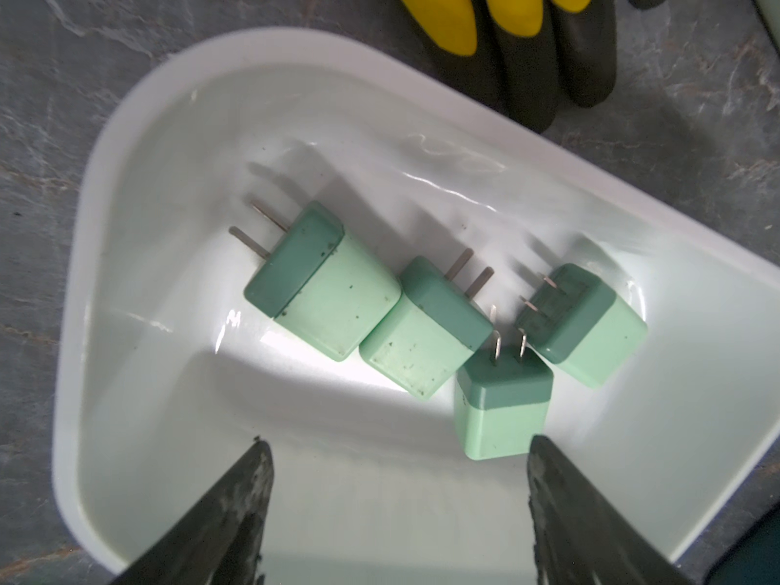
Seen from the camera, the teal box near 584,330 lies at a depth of 14.5 cm.
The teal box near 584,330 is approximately 5.0 cm in width.
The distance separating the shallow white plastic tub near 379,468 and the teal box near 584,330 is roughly 12.1 cm.
